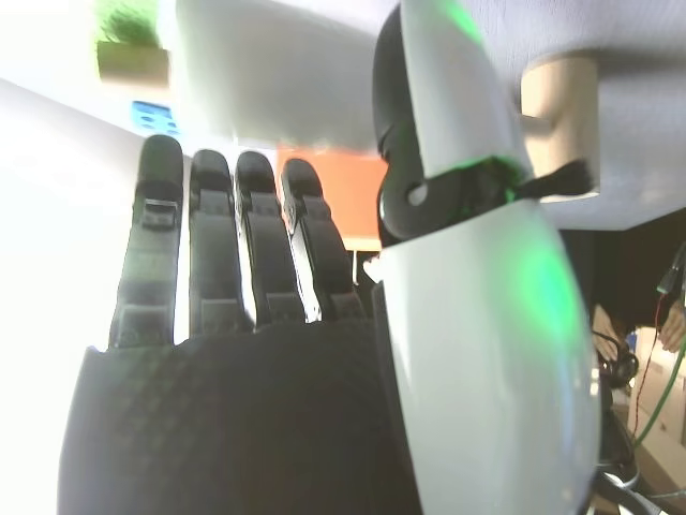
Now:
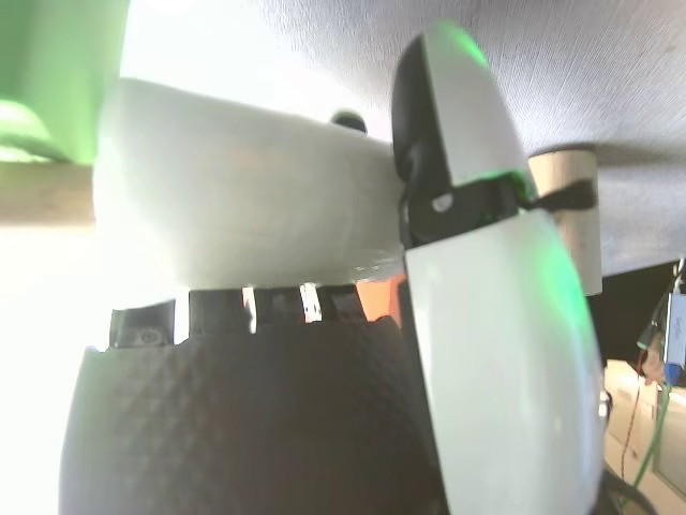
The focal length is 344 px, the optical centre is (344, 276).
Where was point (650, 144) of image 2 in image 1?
[649, 46]
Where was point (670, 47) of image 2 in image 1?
out of view
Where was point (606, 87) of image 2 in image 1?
out of view
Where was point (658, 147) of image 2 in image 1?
[658, 49]
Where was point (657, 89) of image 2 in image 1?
out of view
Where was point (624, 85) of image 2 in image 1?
out of view
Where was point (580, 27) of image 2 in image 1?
out of view
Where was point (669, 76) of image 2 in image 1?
out of view
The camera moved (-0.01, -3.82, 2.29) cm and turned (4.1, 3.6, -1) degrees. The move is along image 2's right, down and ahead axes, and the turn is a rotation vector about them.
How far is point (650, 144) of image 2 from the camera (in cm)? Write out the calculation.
Same point in image 1: (649, 46)
Lens distortion: too large to triangulate
Estimated depth ≈ 15.0 cm
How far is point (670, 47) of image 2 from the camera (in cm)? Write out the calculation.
Same point in image 1: out of view, so can't triangulate
Estimated depth ≈ 9.3 cm
